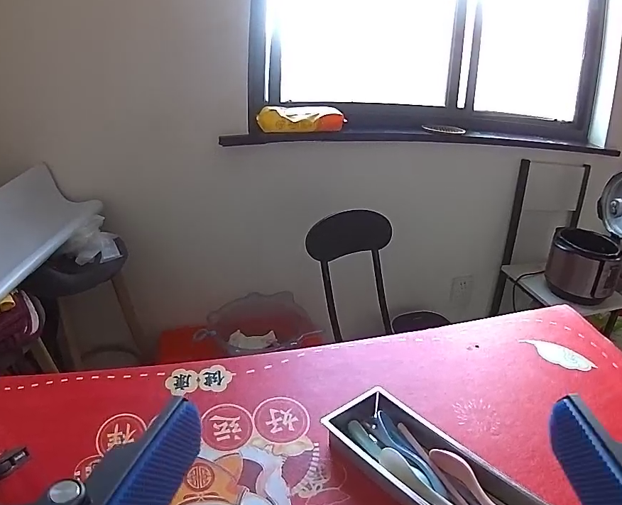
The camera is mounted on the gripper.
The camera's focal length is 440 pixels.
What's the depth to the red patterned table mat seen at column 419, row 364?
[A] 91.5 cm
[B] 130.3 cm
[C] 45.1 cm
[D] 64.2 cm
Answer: D
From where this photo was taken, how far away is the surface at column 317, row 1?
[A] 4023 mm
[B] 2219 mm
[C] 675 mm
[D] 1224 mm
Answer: D
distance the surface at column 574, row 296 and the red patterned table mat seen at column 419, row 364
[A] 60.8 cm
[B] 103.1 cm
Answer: B
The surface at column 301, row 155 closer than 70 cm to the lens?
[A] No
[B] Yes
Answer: A
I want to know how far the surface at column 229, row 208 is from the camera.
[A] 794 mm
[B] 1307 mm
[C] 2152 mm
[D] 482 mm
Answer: B
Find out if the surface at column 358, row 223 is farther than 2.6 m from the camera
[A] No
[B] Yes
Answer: A
